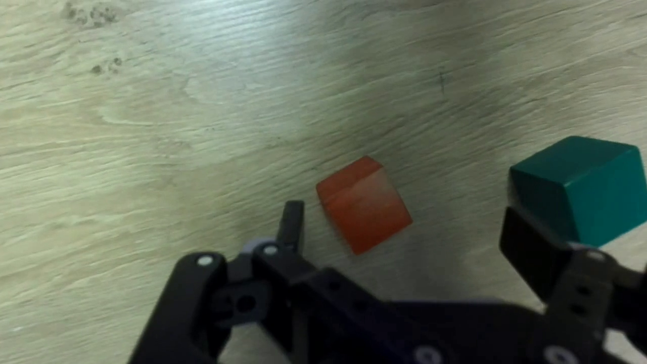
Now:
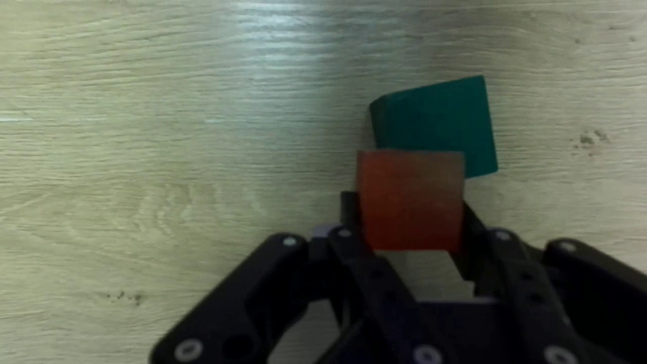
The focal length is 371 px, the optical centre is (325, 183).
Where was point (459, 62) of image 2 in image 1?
[575, 111]
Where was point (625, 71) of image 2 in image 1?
out of view
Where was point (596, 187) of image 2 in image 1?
out of view
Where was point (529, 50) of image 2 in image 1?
[631, 83]
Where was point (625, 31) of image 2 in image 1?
out of view
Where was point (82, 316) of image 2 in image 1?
out of view
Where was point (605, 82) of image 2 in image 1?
out of view
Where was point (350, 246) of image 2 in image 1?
on the gripper
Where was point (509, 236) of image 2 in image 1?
on the gripper
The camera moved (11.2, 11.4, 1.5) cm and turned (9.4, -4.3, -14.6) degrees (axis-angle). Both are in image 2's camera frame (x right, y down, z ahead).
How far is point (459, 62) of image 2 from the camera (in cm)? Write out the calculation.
Match in image 1: (575, 111)
Lens distortion: small
Corrected for the turn = (575, 111) rotated by (-9.4, 4.3, 14.6) degrees = (619, 242)
Parallax in y = 242 - 62 = 180 px
Pixels from centre = 242 - 183 = 59 px
Depth = (focal length × move down - pixels from centre × move ahead) / parallax = (371 × 11.4 - 59 × 1.5) / 180 = (4229.4 - 88.5) / 180 = 4140.9 / 180 = 23.0 cm
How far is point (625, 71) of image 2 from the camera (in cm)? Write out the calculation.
Match in image 1: out of view, so can't triangulate
Depth ≈ 23.8 cm
